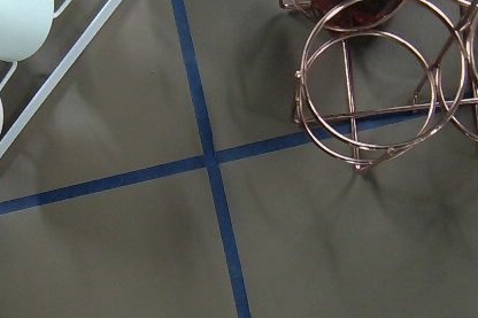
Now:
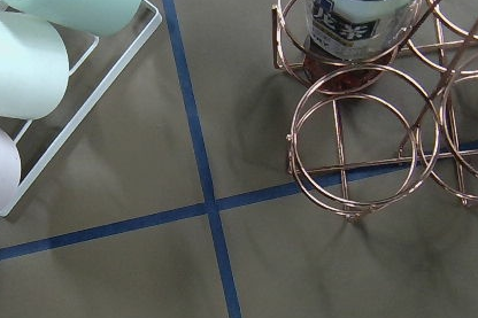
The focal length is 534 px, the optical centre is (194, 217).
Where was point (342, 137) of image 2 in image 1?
[353, 83]
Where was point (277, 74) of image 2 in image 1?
[282, 14]
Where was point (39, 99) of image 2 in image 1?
[21, 36]
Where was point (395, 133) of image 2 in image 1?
[410, 78]
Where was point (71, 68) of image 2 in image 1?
[57, 8]
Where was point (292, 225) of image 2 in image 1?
[297, 178]
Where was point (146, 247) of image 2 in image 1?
[141, 203]
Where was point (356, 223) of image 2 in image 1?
[366, 175]
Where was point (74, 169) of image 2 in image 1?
[62, 120]
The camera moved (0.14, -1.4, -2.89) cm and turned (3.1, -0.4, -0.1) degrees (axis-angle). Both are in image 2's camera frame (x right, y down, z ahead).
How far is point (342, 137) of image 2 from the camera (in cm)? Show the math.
Match in image 1: (353, 83)
Lens distortion: small
Without the rotation = (353, 83) rotated by (-3.1, 0.4, 0.1) degrees = (355, 113)
Shift in y = 113 - 137 = -24 px
Pixels from centre = 113 - 217 = -104 px
Depth = (focal length · move down - pixels from centre · move ahead) / shift = (534 · (-1.4) - (-104) · (-2.89)) / (-24) = (-747.6 - 300.56) / (-24) = -1048.16 / (-24) = 43.7 cm
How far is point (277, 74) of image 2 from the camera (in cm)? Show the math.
Match in image 1: (282, 14)
Lens distortion: small
Without the rotation = (282, 14) rotated by (-3.1, 0.4, 0.1) degrees = (284, 46)
Shift in y = 46 - 74 = -28 px
Pixels from centre = 46 - 217 = -171 px
Depth = (focal length · move down - pixels from centre · move ahead) / shift = (534 · (-1.4) - (-171) · (-2.89)) / (-28) = (-747.6 - 494.19) / (-28) = -1241.79 / (-28) = 44.3 cm
